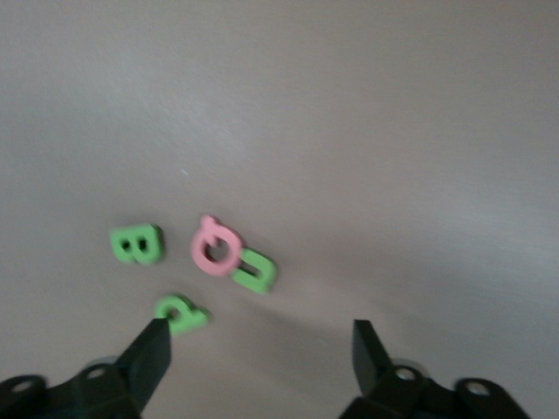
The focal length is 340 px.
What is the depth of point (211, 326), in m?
0.233
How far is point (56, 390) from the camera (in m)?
0.105
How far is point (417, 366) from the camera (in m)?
0.223
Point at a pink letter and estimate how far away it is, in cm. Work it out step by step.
Position in the image: (212, 231)
Edge pixels: (195, 234), (238, 265)
Size in the image = √((238 - 195)² + (265 - 234)²) = 53 px
Actual size ≈ 3.5 cm
Distance = focal length × actual size / size in the image = 340 × 3.5 / 53 = 22.5 cm
